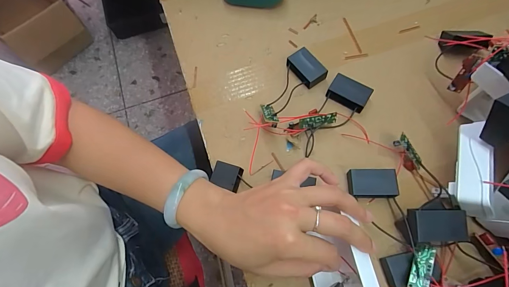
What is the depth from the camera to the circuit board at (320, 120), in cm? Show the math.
Opposite edges: (299, 124), (336, 118)
True span across the view ≈ 4.4 cm
Span in pixels = √((336 - 299)² + (124 - 118)²) = 37 px
Focal length ≈ 290 px
Depth = focal length · true span / span in pixels = 290 · 4.4 / 37 = 34.5 cm
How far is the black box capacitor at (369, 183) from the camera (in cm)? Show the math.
Opposite edges: (347, 183), (397, 183)
True span across the view ≈ 5.5 cm
Span in pixels = 397 - 347 = 50 px
Depth = focal length · true span / span in pixels = 290 · 5.5 / 50 = 31.9 cm
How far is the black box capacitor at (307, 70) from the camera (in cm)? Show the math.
Opposite edges: (293, 53), (320, 82)
True span across the view ≈ 5.1 cm
Span in pixels = √((320 - 293)² + (82 - 53)²) = 40 px
Depth = focal length · true span / span in pixels = 290 · 5.1 / 40 = 37.0 cm
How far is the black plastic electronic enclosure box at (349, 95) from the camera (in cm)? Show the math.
Opposite edges: (330, 83), (367, 102)
True span across the view ≈ 5.1 cm
Span in pixels = √((367 - 330)² + (102 - 83)²) = 42 px
Depth = focal length · true span / span in pixels = 290 · 5.1 / 42 = 35.2 cm
